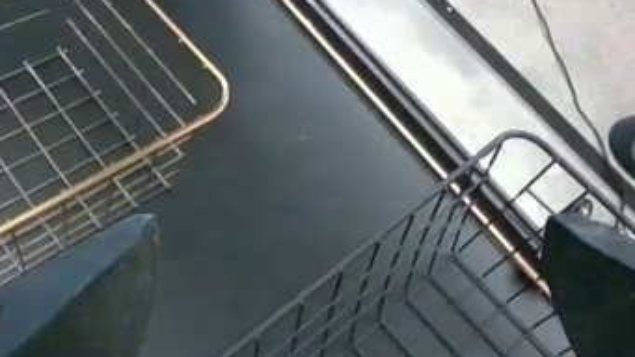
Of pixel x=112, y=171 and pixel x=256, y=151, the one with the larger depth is pixel x=256, y=151.
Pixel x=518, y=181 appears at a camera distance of 159 cm.
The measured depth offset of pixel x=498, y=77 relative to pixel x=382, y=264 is 132 cm.
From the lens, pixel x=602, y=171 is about 167 cm away.
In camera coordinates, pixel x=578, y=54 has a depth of 191 cm.
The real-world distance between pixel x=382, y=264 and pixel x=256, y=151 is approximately 13 cm.
